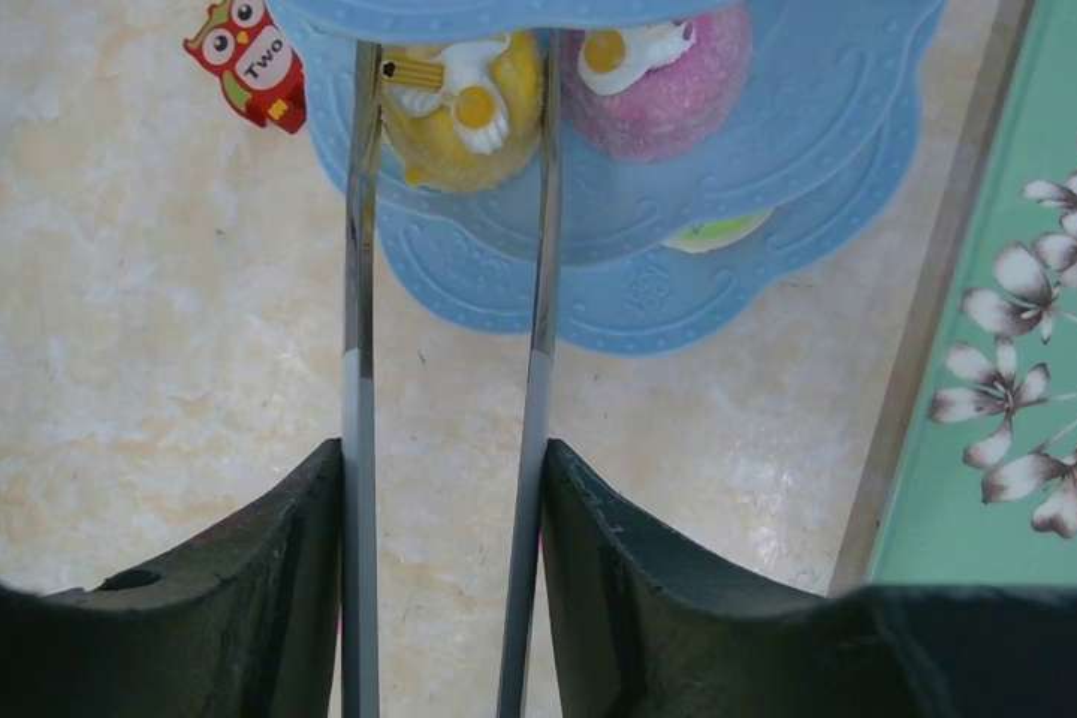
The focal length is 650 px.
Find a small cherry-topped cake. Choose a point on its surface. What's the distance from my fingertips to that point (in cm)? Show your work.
Where the fingertips would meet: pixel (448, 452), depth ≈ 14.9 cm
Small cherry-topped cake: pixel (652, 75), depth ≈ 16.3 cm
Ahead = object depth - fingertip depth = 16.3 - 14.9 = 1.4 cm
Right of the fingertips ≈ 5.1 cm
Down from the fingertips ≈ -9.3 cm
Total distance = √(ahead² + right² + down²) = √(1.4² + 5.1² + (-9.3)²) = 10.7 cm
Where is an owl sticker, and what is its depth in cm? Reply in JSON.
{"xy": [238, 45], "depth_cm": 31.4}
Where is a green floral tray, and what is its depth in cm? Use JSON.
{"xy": [990, 519], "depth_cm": 25.7}
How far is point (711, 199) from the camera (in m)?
0.184
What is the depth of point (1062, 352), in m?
0.250
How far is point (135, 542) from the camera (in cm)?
35.6
